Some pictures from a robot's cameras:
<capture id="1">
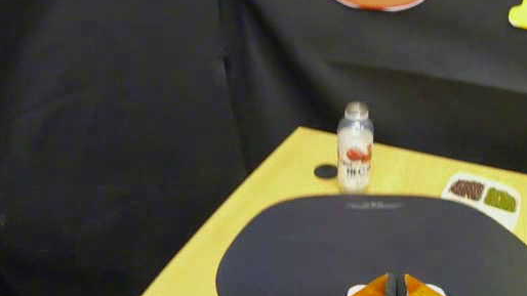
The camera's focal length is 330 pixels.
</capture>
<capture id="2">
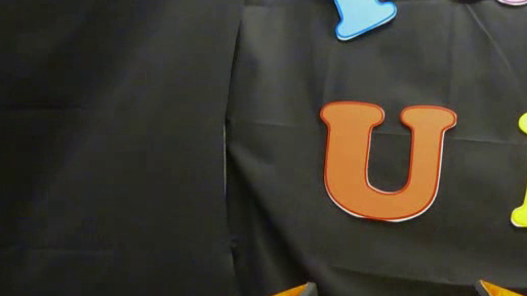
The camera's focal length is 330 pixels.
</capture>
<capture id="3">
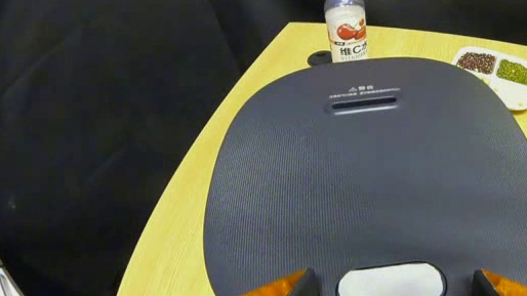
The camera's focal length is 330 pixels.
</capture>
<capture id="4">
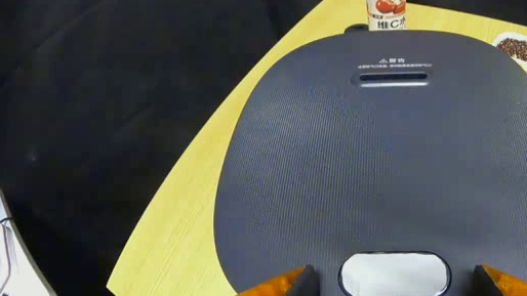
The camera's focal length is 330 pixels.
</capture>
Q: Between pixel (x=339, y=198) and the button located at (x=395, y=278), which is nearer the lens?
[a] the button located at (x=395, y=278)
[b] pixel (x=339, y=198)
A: [a] the button located at (x=395, y=278)
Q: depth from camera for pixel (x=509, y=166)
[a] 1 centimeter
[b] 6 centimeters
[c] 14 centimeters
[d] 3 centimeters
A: [c] 14 centimeters
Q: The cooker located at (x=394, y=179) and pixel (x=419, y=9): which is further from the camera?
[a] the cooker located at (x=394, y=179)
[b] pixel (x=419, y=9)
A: [b] pixel (x=419, y=9)
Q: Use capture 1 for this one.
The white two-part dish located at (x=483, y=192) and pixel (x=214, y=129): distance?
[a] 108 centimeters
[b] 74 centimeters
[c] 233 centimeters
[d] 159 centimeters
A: [b] 74 centimeters
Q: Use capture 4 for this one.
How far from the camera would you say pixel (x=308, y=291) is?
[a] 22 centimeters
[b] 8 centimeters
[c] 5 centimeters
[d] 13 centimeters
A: [d] 13 centimeters
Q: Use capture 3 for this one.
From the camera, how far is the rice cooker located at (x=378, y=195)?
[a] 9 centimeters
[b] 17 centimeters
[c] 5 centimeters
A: [b] 17 centimeters
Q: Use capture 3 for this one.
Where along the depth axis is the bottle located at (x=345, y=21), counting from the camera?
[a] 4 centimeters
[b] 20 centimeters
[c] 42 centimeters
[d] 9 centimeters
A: [c] 42 centimeters
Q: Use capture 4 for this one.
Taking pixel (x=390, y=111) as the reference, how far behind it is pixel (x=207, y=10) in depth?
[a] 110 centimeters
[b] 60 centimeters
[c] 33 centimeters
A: [b] 60 centimeters
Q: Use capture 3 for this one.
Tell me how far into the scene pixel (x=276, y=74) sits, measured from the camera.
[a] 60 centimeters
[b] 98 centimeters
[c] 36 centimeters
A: [a] 60 centimeters
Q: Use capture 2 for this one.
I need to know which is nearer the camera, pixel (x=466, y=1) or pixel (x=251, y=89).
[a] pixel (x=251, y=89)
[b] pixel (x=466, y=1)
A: [b] pixel (x=466, y=1)
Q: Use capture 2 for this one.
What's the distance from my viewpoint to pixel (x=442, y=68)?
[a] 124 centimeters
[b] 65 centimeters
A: [b] 65 centimeters
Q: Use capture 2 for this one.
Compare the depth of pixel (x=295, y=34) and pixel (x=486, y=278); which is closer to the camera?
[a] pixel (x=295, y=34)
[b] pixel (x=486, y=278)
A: [b] pixel (x=486, y=278)
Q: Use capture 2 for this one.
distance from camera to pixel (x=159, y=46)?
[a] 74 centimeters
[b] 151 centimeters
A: [a] 74 centimeters
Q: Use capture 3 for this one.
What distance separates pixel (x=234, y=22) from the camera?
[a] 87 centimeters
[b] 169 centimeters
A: [a] 87 centimeters
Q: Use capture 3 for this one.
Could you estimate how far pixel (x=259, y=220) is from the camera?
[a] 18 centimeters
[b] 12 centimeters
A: [a] 18 centimeters
